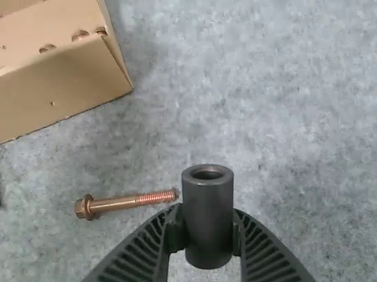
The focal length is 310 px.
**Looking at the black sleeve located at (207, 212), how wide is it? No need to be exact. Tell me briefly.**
Around 19 millimeters, I'd say.

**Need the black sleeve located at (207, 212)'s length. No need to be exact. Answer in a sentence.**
It's about 43 millimeters long.

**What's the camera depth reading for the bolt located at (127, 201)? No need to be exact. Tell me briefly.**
Maybe 238 millimeters.

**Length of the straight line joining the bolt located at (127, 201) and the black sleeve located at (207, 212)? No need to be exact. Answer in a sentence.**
I'd say 142 millimeters.

